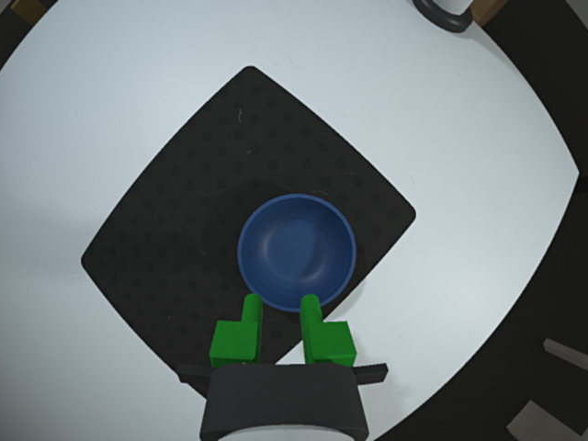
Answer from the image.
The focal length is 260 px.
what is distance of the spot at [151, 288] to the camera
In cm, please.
Approx. 22.6cm.
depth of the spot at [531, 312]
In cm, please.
Approx. 100.6cm.
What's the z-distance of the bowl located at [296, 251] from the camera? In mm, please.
Approx. 226mm.
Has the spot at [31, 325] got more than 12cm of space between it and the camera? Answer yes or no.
Yes.
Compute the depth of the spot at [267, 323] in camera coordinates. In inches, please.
Approx. 9.0in.
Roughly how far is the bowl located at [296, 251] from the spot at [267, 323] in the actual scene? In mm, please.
Approx. 73mm.
